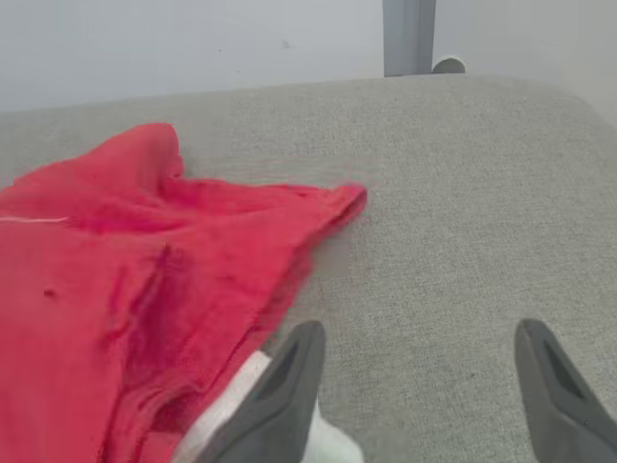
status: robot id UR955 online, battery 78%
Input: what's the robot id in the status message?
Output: UR955
Input: how far between the point at column 15, row 149 and the spot at column 524, row 198
Reply in plain English.
Output: Roughly 30.7 cm in a straight line.
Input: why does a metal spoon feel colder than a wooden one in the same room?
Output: metal conducts heat away from your hand faster than wood does.
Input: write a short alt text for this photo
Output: crumpled red fabric near gripper fingers
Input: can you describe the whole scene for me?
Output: a crumpled piece of red fabric lies on the left side of a speckled grey surface, with something white near the bottom. two dark gripper fingers reach in from the lower edge, and there are pale, plain panels along the back.
Input: What's the camera depth reading for the spot at column 524, row 198? Reply in plain English.
Output: About 24.2 cm from the camera.
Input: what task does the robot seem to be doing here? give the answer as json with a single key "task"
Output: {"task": "handling or picking up cloth"}
Input: Camera distance of the point at column 167, row 423? Reply in plain English.
Output: It's 17.0 cm away.
Input: Using depth, how far is the point at column 311, row 135 from the point at column 348, row 206? Reply in plain English.
Output: I'd say 7.9 cm.
